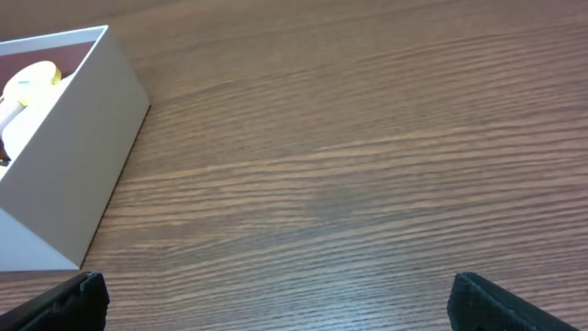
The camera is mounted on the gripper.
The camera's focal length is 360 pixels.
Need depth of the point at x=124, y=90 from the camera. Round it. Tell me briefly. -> The distance between the lens and the point at x=124, y=90 is 0.33 m.
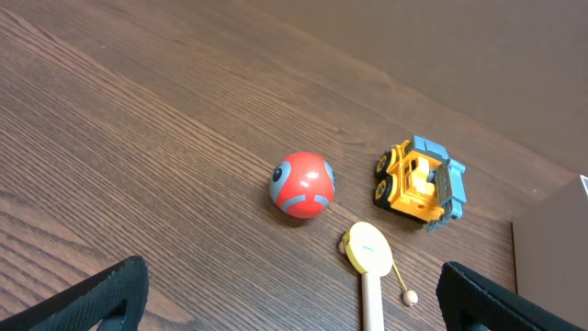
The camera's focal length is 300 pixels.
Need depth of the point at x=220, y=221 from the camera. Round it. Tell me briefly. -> The distance between the lens and the point at x=220, y=221 is 0.25 m.
